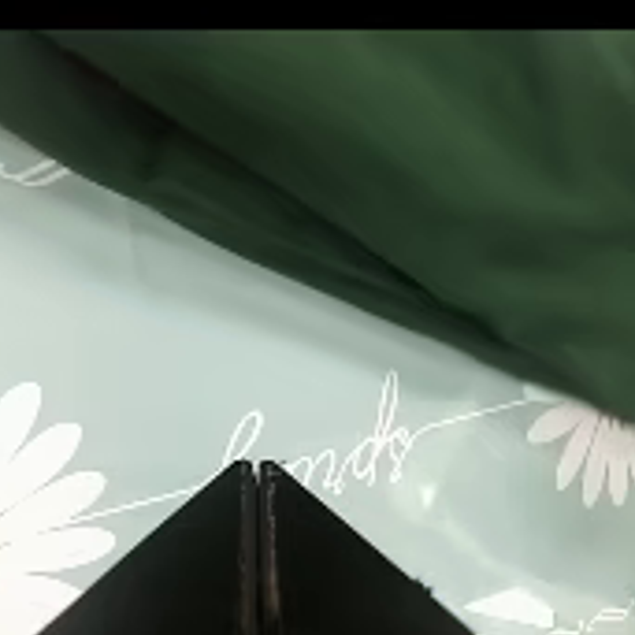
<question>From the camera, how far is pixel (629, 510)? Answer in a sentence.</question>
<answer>In camera coordinates, pixel (629, 510) has a depth of 44.0 cm.</answer>
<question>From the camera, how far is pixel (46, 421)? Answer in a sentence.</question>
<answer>In camera coordinates, pixel (46, 421) has a depth of 28.5 cm.</answer>
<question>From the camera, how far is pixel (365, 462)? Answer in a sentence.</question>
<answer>In camera coordinates, pixel (365, 462) has a depth of 35.3 cm.</answer>
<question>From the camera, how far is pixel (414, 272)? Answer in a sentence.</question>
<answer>In camera coordinates, pixel (414, 272) has a depth of 35.5 cm.</answer>
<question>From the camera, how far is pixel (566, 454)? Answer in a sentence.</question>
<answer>In camera coordinates, pixel (566, 454) has a depth of 41.5 cm.</answer>
